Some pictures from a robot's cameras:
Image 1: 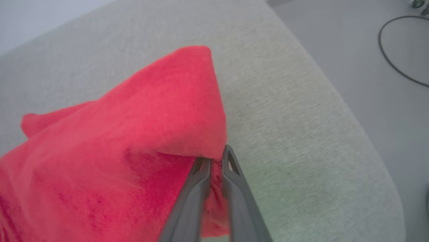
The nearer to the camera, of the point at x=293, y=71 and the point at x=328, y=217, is the point at x=328, y=217.
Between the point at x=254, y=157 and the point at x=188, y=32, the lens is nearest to the point at x=254, y=157.
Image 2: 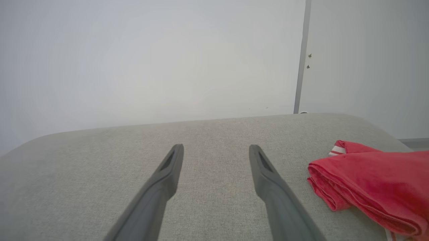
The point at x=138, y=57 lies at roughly 59.7 centimeters from the camera.
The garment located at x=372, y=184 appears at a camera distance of 19.0 centimeters.
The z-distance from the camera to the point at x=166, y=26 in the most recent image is 54.2 centimeters.
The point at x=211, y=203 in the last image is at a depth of 23.3 centimeters.
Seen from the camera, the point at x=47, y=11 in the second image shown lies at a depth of 53.4 centimeters.
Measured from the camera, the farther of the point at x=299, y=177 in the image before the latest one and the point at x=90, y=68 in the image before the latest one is the point at x=90, y=68 in the image before the latest one.
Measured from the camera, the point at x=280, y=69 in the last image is 57.6 centimeters away.
